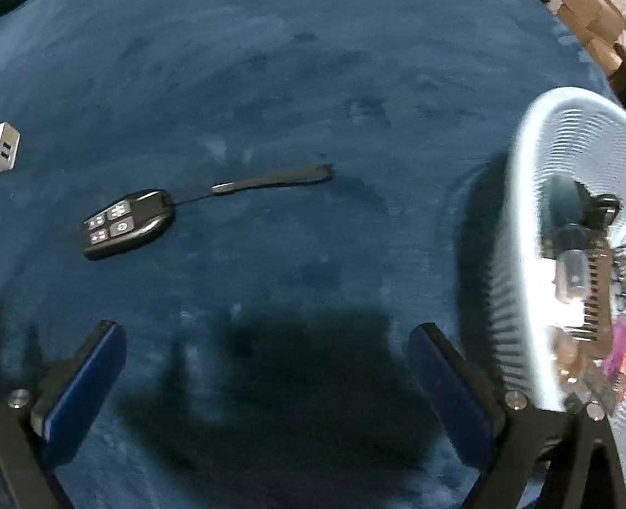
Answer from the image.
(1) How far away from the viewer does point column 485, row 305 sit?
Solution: 18.2cm
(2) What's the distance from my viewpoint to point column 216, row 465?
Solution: 14.7cm
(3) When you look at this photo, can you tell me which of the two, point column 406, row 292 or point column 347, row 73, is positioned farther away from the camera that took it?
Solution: point column 347, row 73
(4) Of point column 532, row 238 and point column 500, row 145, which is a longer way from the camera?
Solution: point column 500, row 145
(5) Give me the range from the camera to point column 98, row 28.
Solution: 25.8cm
